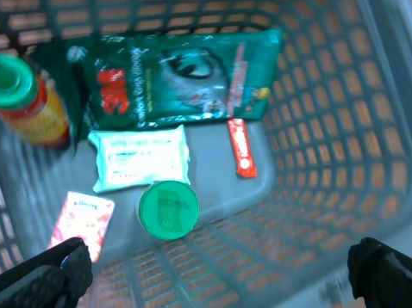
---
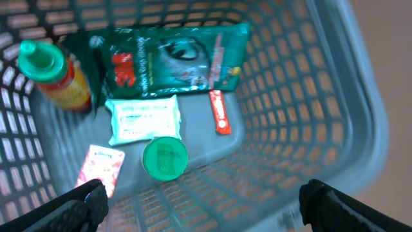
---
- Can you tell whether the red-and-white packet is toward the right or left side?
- Left
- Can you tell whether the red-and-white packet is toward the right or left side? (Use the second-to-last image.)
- Left
